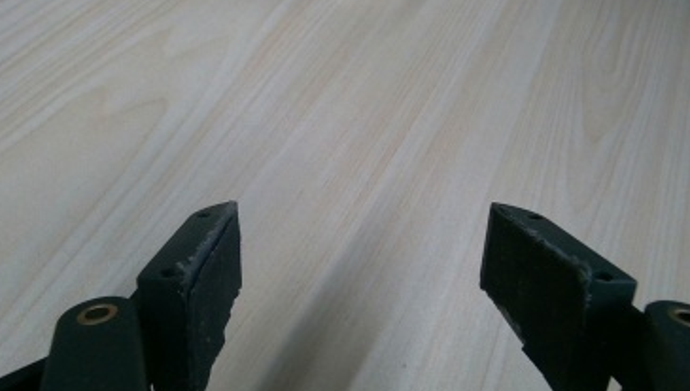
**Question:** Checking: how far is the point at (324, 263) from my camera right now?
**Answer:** 14.4 centimetres from the camera.

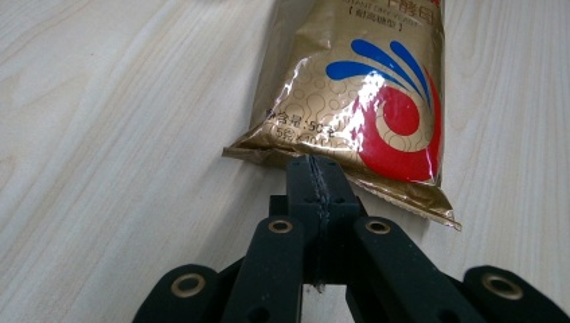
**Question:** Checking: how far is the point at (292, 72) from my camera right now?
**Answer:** 11.2 centimetres from the camera.

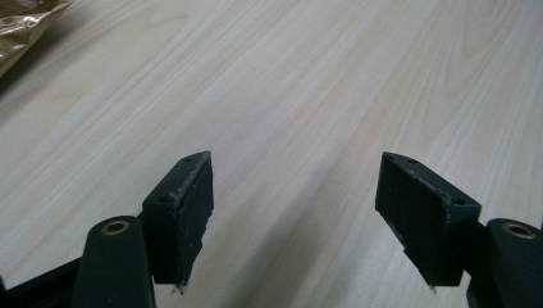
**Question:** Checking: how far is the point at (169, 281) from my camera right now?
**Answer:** 6.8 centimetres from the camera.

